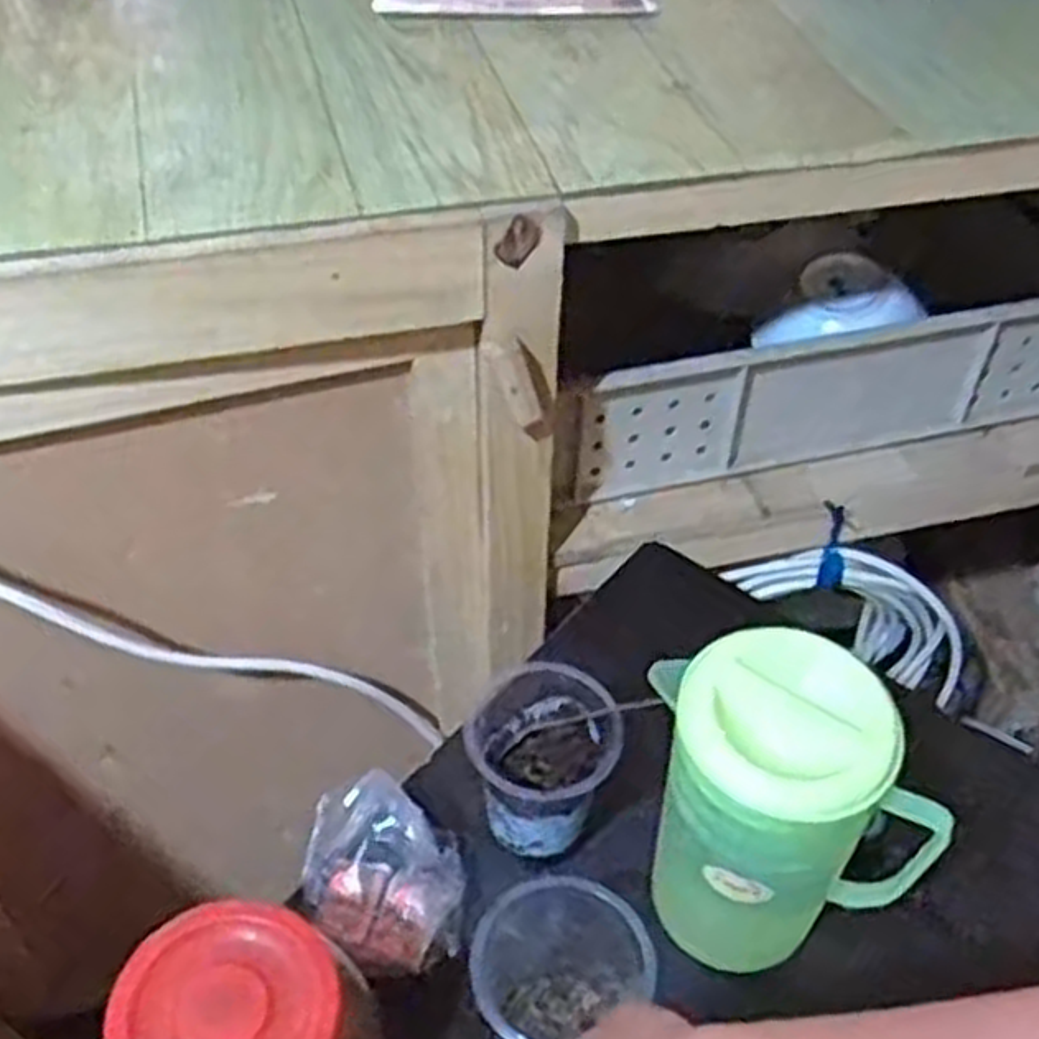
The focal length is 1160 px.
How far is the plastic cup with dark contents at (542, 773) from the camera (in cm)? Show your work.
Endpoints: (540, 660), (540, 860)
Physical size ≈ 11.8 cm
Size in the image = 860 - 660 = 200 px
Depth = focal length * physical size / size in the image = 1160 * 11.8 / 200 = 68.4 cm
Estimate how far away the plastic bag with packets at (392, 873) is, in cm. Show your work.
Endpoints: (382, 769), (382, 975)
Physical size ≈ 12.1 cm
Size in the image = 975 - 769 = 206 px
Depth = focal length * physical size / size in the image = 1160 * 12.1 / 206 = 68.1 cm
